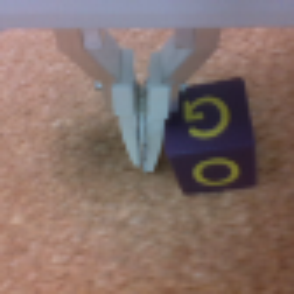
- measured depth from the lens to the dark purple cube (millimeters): 200
